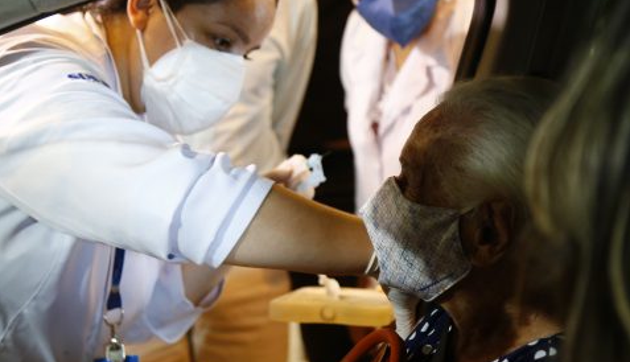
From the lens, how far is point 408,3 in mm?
3017

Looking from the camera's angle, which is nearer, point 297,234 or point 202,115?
point 297,234

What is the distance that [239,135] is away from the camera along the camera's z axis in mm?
3264

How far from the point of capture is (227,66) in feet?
6.45

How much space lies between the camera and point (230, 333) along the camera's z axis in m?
3.36

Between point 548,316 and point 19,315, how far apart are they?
0.81 m

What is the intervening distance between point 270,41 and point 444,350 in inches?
73.5

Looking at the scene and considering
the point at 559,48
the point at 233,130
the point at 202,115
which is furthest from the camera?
the point at 233,130

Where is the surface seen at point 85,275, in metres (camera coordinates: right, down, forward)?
(-0.37, 0.15, 1.81)

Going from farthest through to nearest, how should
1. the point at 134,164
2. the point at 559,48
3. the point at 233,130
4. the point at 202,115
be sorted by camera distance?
the point at 233,130
the point at 202,115
the point at 559,48
the point at 134,164

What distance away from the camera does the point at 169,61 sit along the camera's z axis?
1.92 m

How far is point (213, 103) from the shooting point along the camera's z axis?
203 cm

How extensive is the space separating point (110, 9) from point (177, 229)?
1.85 ft

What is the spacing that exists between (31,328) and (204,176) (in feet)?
1.65

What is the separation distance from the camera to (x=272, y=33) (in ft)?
10.9

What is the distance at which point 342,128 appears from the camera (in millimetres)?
4060

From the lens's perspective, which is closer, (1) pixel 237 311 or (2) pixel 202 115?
(2) pixel 202 115

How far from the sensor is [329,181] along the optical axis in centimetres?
297

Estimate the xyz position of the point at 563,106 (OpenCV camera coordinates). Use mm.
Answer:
(163, -49, 746)

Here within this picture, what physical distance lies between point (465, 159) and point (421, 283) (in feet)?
0.58

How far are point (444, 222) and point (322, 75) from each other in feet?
8.39

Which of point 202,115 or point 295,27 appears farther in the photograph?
point 295,27

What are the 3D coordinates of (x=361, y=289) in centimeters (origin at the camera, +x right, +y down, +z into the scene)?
(10, 24, 253)
